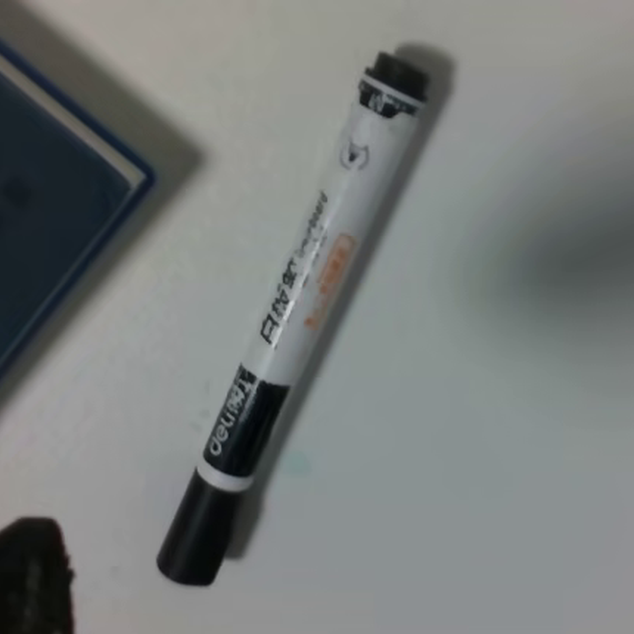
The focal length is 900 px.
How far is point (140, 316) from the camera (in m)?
0.23
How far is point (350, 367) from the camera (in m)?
0.23
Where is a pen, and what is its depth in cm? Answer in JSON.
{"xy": [300, 317], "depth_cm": 21.2}
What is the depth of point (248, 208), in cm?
21.8
